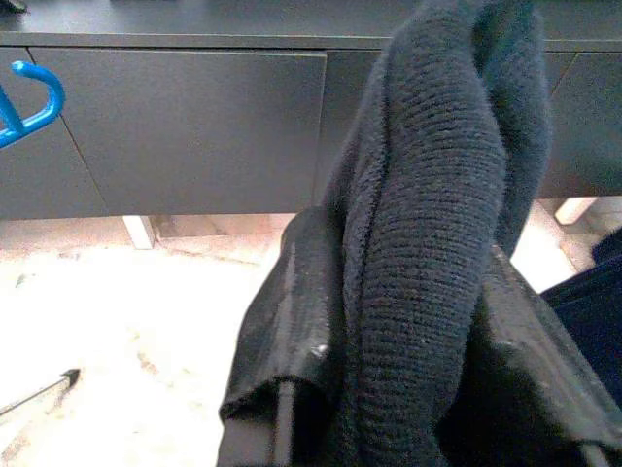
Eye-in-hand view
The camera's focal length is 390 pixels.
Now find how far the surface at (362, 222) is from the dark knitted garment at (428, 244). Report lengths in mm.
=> Approximately 12 mm.
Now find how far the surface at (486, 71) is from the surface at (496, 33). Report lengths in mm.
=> Approximately 6 mm.
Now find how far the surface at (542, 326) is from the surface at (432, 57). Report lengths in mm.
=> Approximately 45 mm.
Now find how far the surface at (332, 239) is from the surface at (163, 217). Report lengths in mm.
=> Approximately 1011 mm.
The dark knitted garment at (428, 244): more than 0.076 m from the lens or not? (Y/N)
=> N
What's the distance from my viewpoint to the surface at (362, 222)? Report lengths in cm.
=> I'd estimate 6 cm.
